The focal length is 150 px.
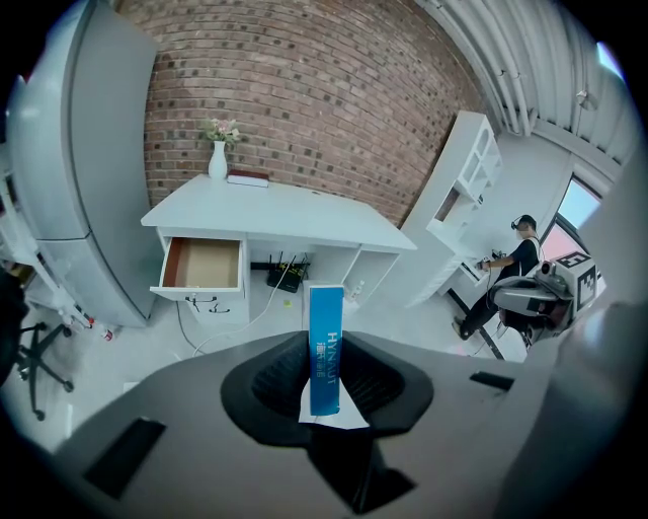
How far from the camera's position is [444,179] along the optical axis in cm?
110.8

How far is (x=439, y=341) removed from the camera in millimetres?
1297

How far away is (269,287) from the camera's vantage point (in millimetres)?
1230

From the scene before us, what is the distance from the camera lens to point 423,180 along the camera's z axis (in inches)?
52.66

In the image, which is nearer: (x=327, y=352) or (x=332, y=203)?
(x=327, y=352)

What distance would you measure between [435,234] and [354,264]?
0.84 metres

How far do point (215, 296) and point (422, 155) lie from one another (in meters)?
1.84

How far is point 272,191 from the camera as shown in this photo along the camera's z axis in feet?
2.63

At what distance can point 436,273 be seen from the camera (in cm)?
119.9

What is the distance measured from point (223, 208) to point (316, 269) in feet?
2.83

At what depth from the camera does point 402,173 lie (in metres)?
1.21

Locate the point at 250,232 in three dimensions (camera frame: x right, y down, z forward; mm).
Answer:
(-244, -88, 481)

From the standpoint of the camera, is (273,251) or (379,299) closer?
(273,251)

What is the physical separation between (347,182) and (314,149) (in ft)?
1.20

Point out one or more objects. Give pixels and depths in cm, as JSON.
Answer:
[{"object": "desk", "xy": [274, 214], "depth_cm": 60.2}]

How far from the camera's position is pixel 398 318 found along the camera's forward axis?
139.4 centimetres

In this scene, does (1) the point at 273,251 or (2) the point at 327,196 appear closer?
(2) the point at 327,196

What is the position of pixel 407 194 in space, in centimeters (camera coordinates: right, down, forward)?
(85.9, -66.5, 138.6)
